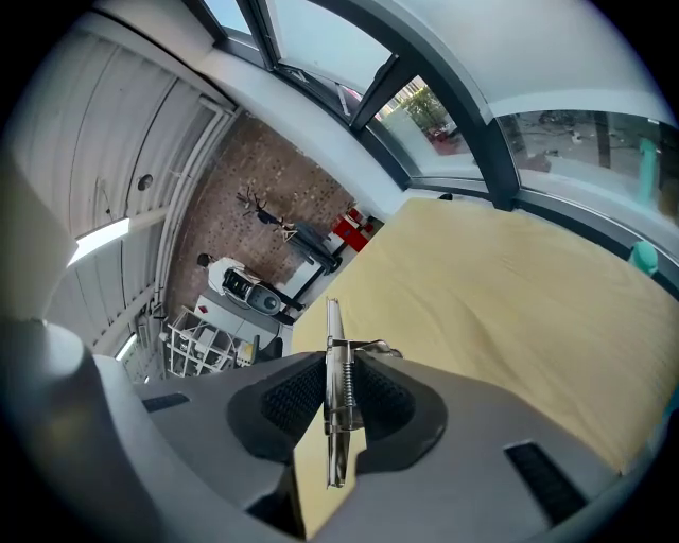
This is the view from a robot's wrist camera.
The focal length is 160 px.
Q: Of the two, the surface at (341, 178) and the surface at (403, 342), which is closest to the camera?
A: surface at (403, 342)
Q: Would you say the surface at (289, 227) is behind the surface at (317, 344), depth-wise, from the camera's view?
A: Yep.
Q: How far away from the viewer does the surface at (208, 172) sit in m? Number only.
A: 1.85
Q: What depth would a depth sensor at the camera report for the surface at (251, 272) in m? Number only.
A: 2.20
